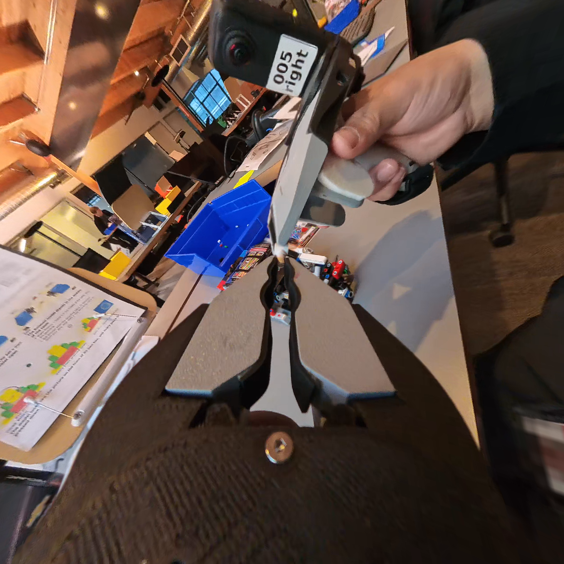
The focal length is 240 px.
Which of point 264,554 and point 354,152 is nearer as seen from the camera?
point 264,554

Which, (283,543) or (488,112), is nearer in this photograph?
(283,543)

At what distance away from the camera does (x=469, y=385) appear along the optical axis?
164 mm

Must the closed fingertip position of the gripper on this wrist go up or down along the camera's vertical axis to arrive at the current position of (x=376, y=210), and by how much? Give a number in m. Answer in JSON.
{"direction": "up", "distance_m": 0.089}

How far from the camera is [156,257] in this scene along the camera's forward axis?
6.056 feet

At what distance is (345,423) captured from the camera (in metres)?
0.057

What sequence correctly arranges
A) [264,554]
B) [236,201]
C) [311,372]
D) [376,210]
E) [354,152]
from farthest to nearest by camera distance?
1. [236,201]
2. [376,210]
3. [354,152]
4. [311,372]
5. [264,554]

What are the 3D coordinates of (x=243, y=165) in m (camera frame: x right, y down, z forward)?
(-0.112, -0.345, 0.700)

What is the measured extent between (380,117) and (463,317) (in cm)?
89.2

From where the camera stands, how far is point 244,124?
10.429 feet

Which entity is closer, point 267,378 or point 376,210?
point 267,378

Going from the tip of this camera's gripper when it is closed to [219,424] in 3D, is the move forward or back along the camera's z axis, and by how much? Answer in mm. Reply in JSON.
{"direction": "back", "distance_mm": 96}

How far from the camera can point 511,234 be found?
82.4 cm

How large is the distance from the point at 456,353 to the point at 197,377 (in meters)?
0.195

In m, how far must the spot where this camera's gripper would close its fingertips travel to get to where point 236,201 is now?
0.528

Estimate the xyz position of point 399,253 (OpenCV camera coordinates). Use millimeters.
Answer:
(135, -33, 272)

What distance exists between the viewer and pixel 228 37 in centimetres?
16.6

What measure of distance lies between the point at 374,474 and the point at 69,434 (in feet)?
1.881

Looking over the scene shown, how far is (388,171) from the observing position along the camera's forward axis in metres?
0.179

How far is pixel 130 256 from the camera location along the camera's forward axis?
2103 mm

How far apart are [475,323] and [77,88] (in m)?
6.341

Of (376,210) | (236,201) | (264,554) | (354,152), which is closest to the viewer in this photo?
(264,554)

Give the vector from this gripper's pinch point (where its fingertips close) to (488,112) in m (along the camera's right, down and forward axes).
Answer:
(0.148, -0.106, 0.017)

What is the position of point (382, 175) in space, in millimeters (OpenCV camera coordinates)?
(77, -81, 181)

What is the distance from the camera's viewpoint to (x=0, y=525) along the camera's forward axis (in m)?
0.382

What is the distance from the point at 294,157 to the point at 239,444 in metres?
0.141

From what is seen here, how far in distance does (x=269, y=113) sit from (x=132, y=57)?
670.9 cm
